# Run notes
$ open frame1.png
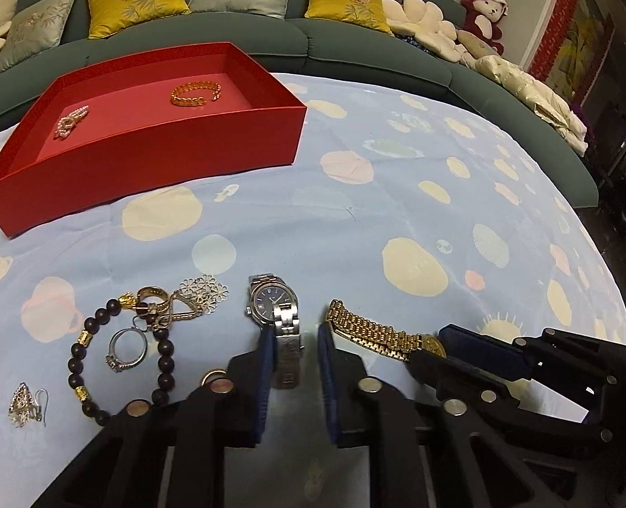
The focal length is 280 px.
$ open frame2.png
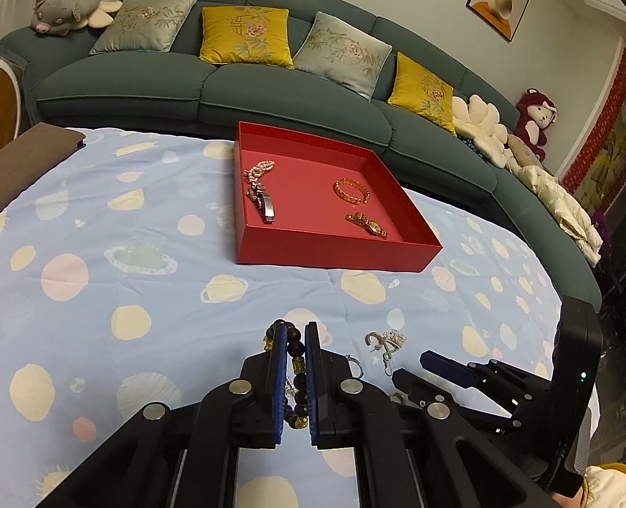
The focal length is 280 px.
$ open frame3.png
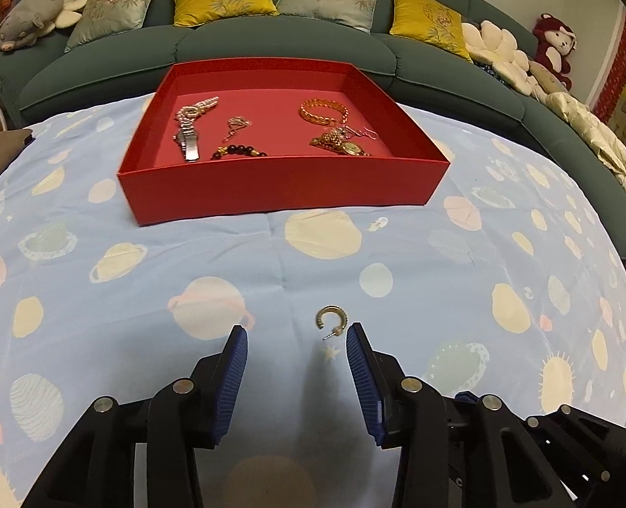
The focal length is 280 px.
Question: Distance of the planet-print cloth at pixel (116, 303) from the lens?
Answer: 0.139 m

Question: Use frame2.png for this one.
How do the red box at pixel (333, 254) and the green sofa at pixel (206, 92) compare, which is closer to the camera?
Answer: the red box

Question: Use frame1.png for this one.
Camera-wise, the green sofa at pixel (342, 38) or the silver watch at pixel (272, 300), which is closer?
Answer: the silver watch

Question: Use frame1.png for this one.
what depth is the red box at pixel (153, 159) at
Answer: 0.146 m

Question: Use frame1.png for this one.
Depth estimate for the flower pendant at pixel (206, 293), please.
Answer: 0.133 m

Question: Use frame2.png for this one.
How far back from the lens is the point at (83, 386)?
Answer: 0.130 m

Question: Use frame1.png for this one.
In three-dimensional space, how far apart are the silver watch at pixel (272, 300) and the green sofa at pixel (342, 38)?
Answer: 1.015 m

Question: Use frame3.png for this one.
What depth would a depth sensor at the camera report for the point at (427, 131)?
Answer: 0.337 m

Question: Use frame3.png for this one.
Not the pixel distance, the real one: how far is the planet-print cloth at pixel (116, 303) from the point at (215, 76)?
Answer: 0.303 m

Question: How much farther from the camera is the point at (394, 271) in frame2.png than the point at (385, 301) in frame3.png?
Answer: 0.160 m

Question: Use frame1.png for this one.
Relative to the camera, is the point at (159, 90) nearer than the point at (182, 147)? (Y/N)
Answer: N

